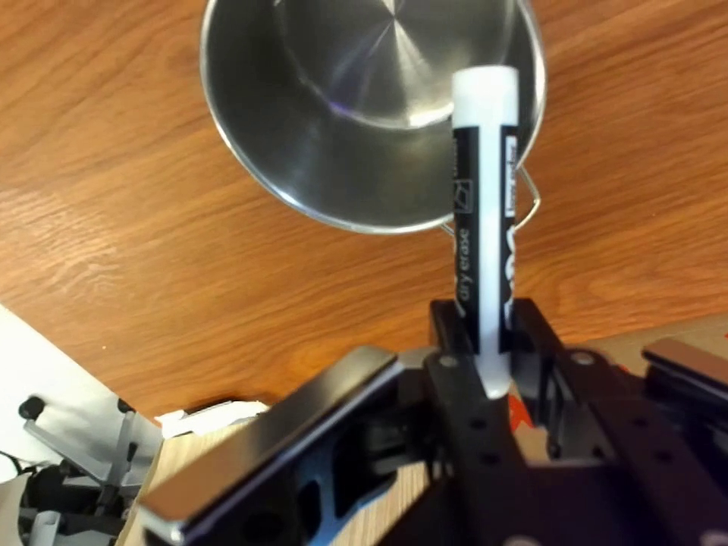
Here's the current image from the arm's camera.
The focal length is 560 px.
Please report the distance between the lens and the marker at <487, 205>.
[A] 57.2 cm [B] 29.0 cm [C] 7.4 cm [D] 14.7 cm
[D]
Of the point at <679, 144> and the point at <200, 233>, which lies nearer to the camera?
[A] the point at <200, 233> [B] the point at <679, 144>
[B]
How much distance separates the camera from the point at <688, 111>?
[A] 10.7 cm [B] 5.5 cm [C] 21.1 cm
[C]
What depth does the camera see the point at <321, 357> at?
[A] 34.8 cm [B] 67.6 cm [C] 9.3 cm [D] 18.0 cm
[A]
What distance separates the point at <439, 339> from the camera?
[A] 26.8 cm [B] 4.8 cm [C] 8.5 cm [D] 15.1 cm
[D]
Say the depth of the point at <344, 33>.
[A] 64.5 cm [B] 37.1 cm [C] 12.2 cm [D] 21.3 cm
[D]
